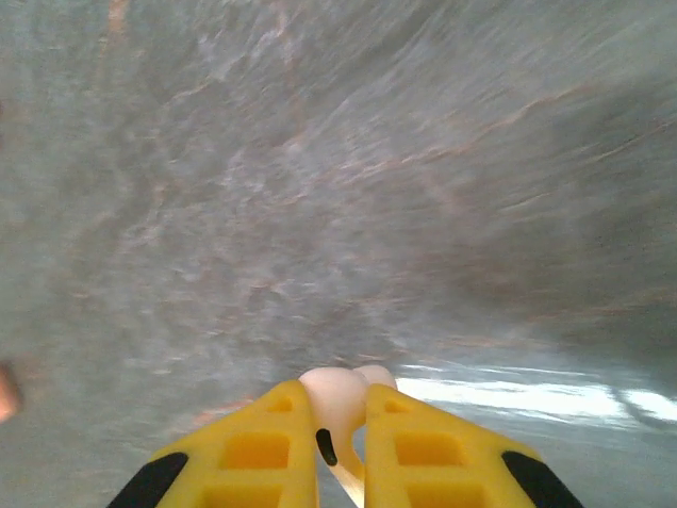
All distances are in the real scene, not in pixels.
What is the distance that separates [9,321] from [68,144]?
16.9 centimetres

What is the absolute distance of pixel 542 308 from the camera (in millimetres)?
106

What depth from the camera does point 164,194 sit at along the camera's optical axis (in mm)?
175

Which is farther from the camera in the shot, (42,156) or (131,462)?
(131,462)

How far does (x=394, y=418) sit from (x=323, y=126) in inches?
3.46

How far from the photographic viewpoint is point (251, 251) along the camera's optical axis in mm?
155

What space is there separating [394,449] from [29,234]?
271mm

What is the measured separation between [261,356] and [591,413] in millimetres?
112

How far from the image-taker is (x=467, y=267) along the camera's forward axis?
0.373ft

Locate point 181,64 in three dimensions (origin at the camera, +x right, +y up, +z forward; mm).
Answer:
(-58, 70, 153)

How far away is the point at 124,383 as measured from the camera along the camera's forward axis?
0.749ft

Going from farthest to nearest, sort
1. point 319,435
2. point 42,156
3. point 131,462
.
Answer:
point 131,462 > point 42,156 > point 319,435

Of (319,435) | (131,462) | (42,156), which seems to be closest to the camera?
(319,435)

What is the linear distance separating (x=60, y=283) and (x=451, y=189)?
9.27 inches

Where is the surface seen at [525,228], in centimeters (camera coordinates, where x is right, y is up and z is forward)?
(4.7, 0.6, 10.4)

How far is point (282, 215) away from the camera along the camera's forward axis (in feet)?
0.472

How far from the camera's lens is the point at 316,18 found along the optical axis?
0.396 feet

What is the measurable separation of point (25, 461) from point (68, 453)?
90mm

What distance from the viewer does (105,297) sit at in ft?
0.717

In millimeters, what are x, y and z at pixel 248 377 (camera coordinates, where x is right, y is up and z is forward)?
(-37, -51, 172)

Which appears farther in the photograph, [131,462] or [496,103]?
[131,462]

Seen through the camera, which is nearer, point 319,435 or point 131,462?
point 319,435

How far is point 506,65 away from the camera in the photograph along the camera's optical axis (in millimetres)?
98
